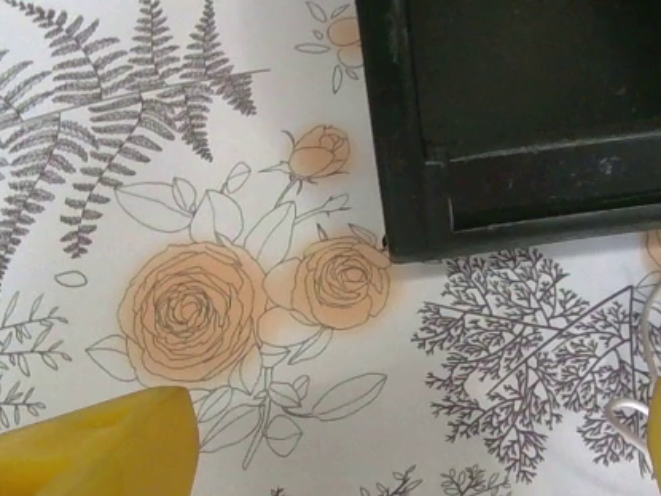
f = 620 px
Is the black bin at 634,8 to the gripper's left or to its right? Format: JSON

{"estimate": "right"}

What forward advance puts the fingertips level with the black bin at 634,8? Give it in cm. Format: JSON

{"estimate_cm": 14}

